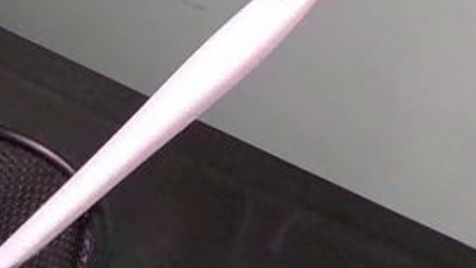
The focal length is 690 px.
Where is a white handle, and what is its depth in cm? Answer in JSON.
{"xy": [270, 16], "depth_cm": 18.2}
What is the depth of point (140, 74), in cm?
81.7
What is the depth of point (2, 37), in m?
0.447
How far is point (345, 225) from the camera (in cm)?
39.9
